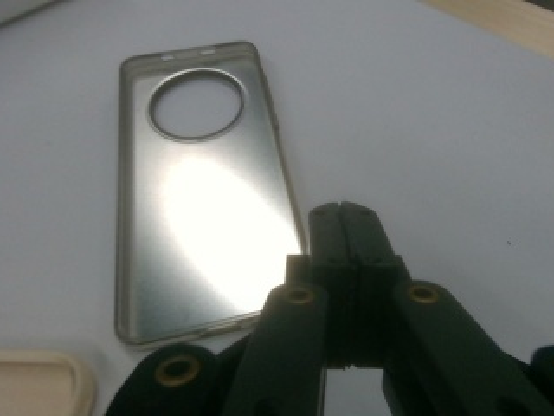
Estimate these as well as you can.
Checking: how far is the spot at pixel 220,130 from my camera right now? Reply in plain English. The range from the camera to the spot at pixel 220,130 is 8.4 inches.
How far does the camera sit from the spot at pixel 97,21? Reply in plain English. The depth of the spot at pixel 97,21 is 10.9 inches.
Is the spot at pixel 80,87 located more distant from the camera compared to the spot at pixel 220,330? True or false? true
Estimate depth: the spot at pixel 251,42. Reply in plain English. Along the camera's viewing axis, the spot at pixel 251,42 is 10.1 inches out.
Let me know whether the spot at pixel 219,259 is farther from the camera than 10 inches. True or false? false
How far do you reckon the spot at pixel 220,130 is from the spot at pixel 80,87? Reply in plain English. A straight line from the spot at pixel 220,130 to the spot at pixel 80,87 would be 3.9 inches long.
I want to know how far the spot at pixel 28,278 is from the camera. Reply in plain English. The spot at pixel 28,278 sits 6.8 inches from the camera.
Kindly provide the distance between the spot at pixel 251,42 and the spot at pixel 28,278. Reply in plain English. Between the spot at pixel 251,42 and the spot at pixel 28,278, the distance is 7.5 inches.
